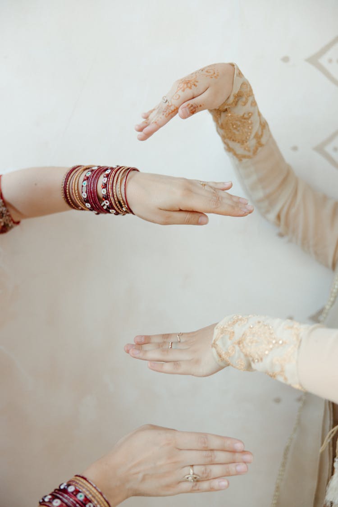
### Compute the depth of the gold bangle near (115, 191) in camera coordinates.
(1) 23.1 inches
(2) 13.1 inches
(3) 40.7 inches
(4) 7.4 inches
3

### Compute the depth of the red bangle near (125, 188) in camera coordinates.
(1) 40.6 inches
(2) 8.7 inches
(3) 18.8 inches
1

